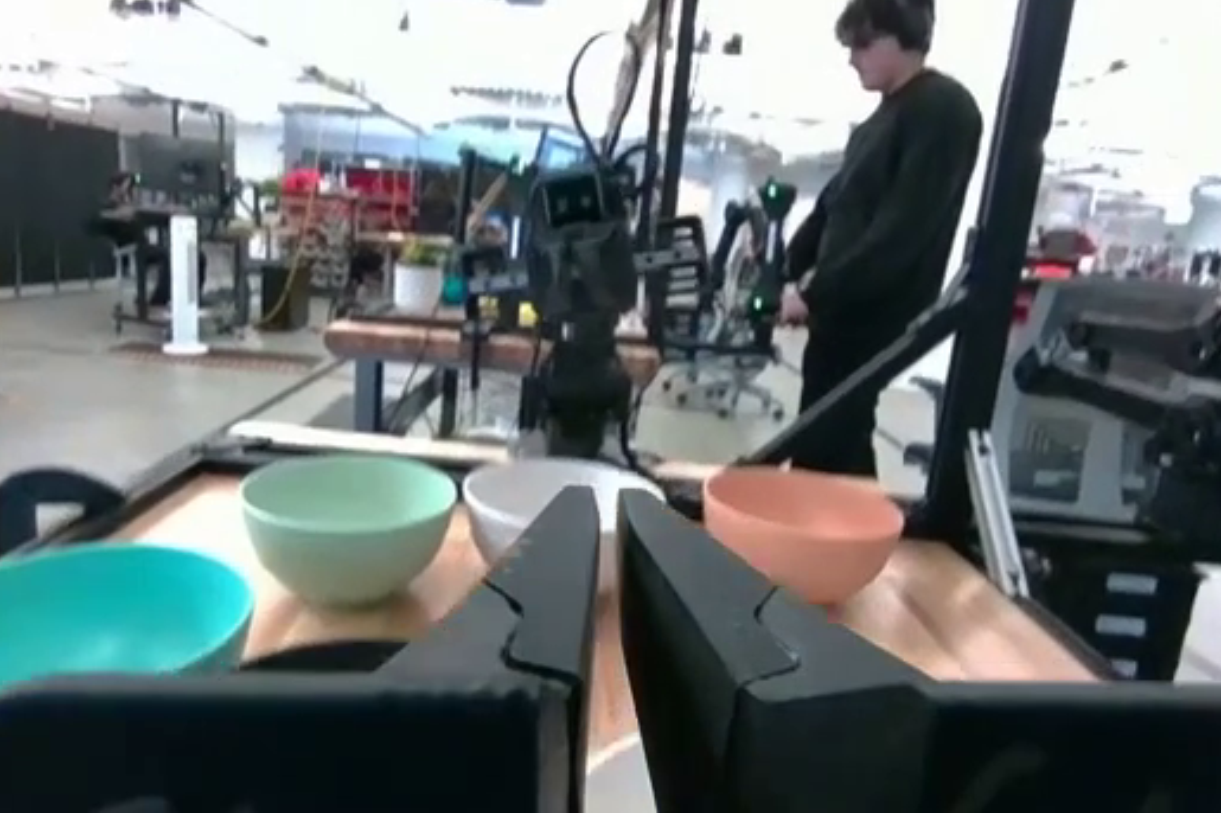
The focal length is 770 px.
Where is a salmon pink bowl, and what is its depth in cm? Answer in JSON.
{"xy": [814, 508], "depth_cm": 64.7}
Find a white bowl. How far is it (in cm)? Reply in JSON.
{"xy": [513, 489], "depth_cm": 62.1}
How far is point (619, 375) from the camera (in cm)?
72.2
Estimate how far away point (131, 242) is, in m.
5.077
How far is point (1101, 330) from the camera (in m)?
0.857
